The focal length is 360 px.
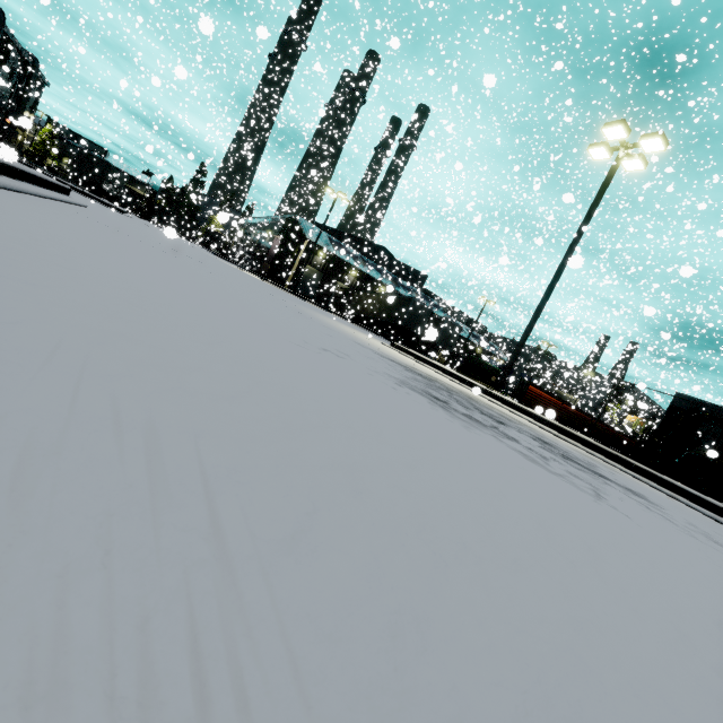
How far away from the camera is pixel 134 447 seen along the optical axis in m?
0.67

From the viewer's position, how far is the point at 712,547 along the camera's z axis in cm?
297

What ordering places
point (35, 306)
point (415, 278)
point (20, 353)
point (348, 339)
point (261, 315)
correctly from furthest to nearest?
1. point (415, 278)
2. point (348, 339)
3. point (261, 315)
4. point (35, 306)
5. point (20, 353)

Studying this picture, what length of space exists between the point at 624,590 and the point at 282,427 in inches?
46.2

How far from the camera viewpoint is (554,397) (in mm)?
16375

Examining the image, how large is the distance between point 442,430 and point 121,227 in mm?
8704

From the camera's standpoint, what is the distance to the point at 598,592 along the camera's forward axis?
3.36ft

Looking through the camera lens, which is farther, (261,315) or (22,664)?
(261,315)

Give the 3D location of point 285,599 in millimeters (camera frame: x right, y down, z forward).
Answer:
(-109, 339, 516)

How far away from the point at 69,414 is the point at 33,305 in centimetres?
66

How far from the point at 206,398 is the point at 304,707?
2.67 feet

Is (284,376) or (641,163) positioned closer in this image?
(284,376)

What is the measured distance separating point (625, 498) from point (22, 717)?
13.5ft

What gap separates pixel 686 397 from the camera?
2242cm

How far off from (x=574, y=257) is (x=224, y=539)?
4.96 meters

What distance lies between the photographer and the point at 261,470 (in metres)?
0.82

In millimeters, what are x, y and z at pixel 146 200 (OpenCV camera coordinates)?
(-46397, -34707, 77938)

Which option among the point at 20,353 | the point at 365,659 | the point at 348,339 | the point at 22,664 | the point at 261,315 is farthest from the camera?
the point at 348,339

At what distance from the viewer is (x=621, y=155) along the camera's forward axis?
12.9m

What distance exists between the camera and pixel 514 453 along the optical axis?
281 centimetres

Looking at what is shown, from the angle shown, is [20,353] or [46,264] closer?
[20,353]

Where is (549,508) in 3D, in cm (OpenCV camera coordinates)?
(90, 70, 172)

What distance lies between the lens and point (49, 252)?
6.42 ft
